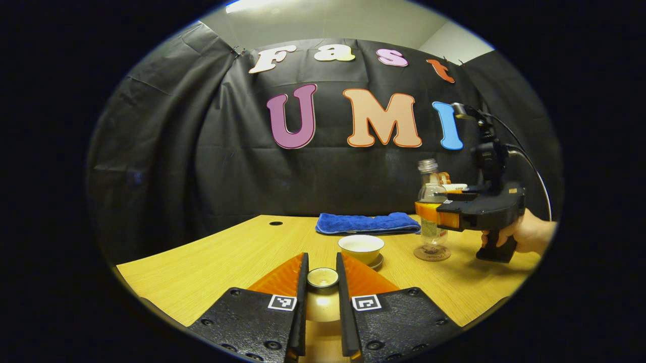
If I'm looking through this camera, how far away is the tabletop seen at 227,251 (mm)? 294 millimeters
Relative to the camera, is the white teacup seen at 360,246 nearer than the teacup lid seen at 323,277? no
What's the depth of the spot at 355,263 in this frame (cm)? 12 centimeters
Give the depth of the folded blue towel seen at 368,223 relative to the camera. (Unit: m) 0.43 meters
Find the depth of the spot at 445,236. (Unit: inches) 9 inches
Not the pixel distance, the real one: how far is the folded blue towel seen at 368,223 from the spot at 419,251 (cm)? 18 centimeters
